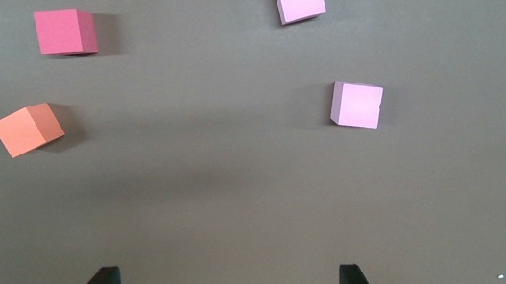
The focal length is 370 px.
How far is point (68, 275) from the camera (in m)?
0.668
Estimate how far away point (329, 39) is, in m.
0.588
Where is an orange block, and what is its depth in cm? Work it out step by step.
Location: (30, 128)
Opposite edges: (20, 110), (36, 146)
Size in the image = √((36 − 20)² + (146 − 110)²) = 39 px
True size ≈ 5.7 cm
Distance from the camera = focal length × true size / size in the image = 370 × 5.7 / 39 = 54.1 cm
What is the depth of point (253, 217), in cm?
64.8
